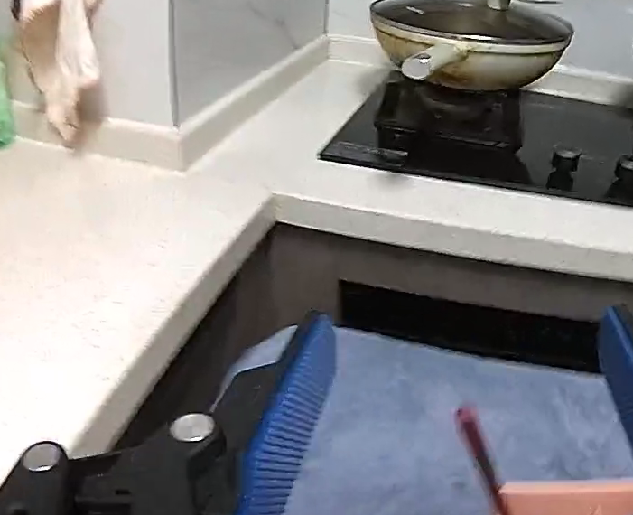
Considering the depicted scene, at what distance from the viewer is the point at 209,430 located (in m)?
0.086

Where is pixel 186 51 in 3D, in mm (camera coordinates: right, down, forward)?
(-176, -250, 662)

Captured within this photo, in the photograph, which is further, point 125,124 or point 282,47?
point 282,47

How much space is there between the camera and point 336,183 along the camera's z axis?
2.279 ft

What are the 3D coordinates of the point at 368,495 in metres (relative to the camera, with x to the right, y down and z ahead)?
(0.031, 0.185, 0.404)

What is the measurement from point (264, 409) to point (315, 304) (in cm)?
67.4

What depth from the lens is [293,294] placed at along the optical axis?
0.769 m

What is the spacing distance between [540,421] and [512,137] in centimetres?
48.8

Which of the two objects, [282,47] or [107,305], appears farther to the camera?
[282,47]

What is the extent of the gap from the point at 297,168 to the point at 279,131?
0.123m

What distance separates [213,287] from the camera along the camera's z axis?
1.848ft

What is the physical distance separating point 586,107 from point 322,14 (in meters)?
0.580

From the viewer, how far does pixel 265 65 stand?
894mm

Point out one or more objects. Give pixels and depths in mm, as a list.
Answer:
- blue cloth [373,452]: 438 mm
- white counter [39,244]: 574 mm

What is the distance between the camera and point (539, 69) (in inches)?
28.10

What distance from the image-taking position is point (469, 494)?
398mm

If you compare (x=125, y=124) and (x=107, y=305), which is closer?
(x=107, y=305)

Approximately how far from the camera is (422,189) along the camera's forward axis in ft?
2.232
